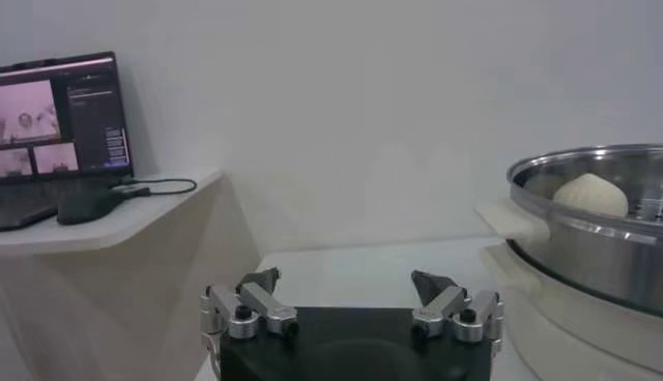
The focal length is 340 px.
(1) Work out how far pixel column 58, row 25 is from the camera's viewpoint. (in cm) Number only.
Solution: 68.3
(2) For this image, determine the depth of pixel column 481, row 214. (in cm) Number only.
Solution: 36.9
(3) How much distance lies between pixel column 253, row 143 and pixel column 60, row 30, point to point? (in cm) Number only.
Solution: 44.9
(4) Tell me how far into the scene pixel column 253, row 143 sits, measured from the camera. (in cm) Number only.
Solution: 71.5
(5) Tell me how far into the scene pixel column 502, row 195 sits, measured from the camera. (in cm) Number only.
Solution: 70.3
